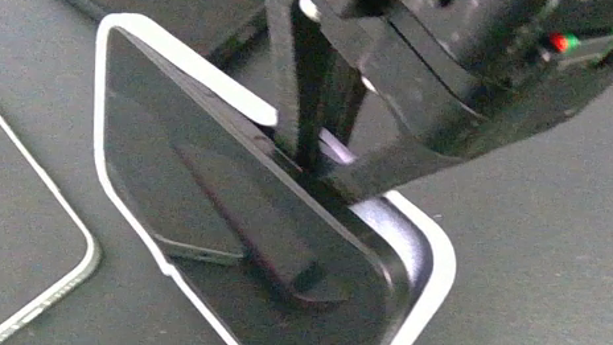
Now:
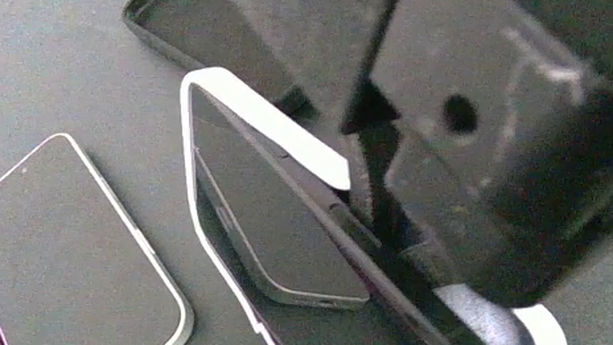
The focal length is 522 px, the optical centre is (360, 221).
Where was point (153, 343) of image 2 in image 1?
[56, 272]
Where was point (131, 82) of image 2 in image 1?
[33, 26]
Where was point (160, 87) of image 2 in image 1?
[65, 35]
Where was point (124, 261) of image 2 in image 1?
[25, 196]
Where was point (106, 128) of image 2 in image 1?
[3, 68]
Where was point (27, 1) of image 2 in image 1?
out of view
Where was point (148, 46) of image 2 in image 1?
out of view
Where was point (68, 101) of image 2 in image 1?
out of view
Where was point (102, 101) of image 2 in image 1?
out of view
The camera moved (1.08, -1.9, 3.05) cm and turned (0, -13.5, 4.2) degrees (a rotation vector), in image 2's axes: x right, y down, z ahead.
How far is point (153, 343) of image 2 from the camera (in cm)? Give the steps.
In image 1: (56, 272)
Lens distortion: small
Without the rotation = (56, 272) rotated by (0, 13.5, -4.2) degrees = (207, 283)
Disparity in y = 283 − 343 = -60 px
Pixels from centre = 283 − 221 = 62 px
Depth = (focal length × move down − pixels from centre × move ahead) ÷ disparity = (522 × (-1.9) − 62 × 3.05) ÷ (-60) = (-991.8 − 189.1) ÷ (-60) = -1180.9 ÷ (-60) = 19.7 cm
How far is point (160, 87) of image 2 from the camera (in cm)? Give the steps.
In image 1: (65, 35)
Lens distortion: small
Without the rotation = (65, 35) rotated by (0, 13.5, -4.2) degrees = (199, 69)
Disparity in x = 199 − 160 = 39 px
Pixels from centre = 199 − 360 = -161 px
Depth = (focal length × move right − pixels from centre × move ahead) ÷ disparity = (522 × 1.08 − (-161) × 3.05) ÷ 39 = (563.76 − (-491.05)) ÷ 39 = 1054.81 ÷ 39 = 27.0 cm
